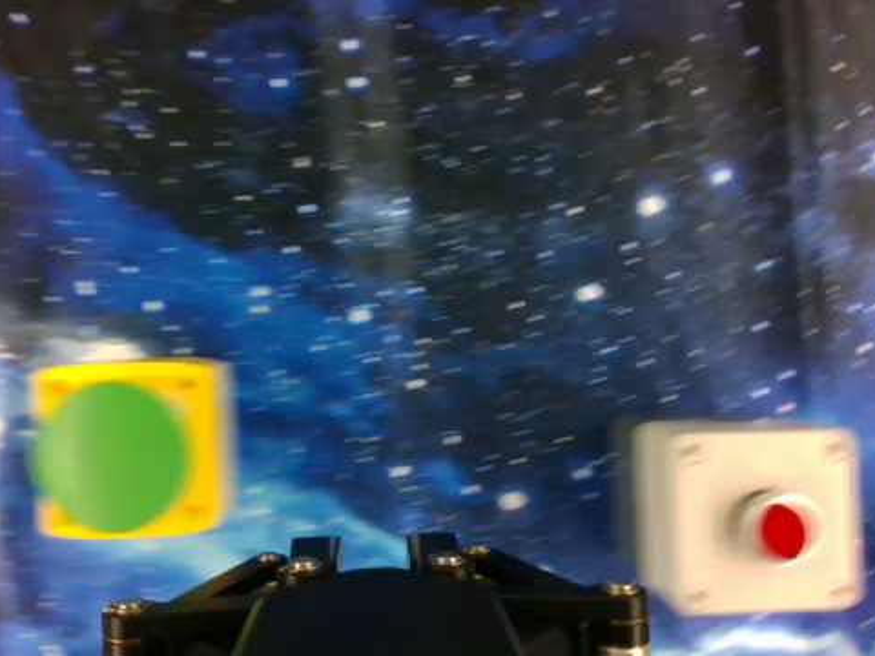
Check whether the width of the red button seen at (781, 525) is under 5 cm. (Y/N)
Y.

